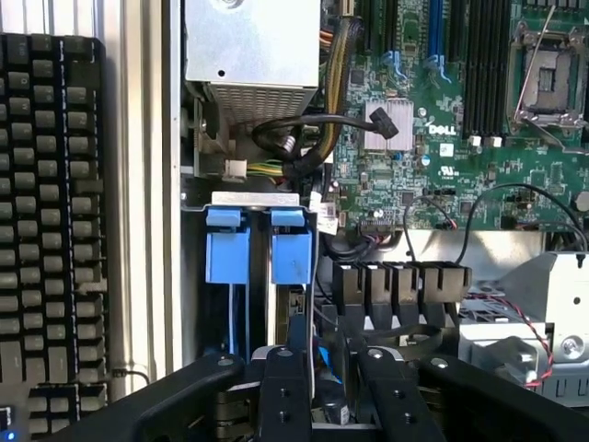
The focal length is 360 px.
Which has the larger depth value, pixel (x=83, y=319) or the disk at (x=319, y=360)?
pixel (x=83, y=319)
Which has the larger depth value, pixel (x=547, y=76) or pixel (x=31, y=210)?
pixel (x=547, y=76)
Which has the larger depth value, the keyboard at (x=51, y=229) or pixel (x=221, y=230)?
the keyboard at (x=51, y=229)
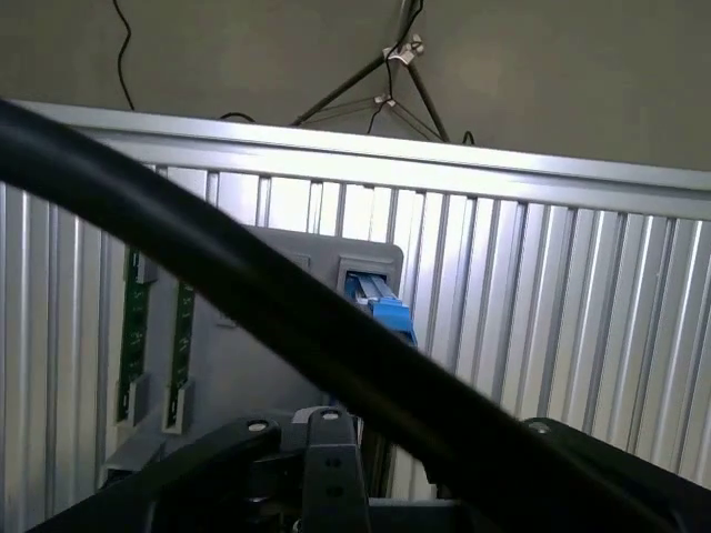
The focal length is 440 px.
Which has the larger depth value, pixel (x=668, y=204) or pixel (x=490, y=32)?
pixel (x=490, y=32)
Which has the larger depth value, pixel (x=500, y=44) or pixel (x=471, y=245)?
pixel (x=500, y=44)
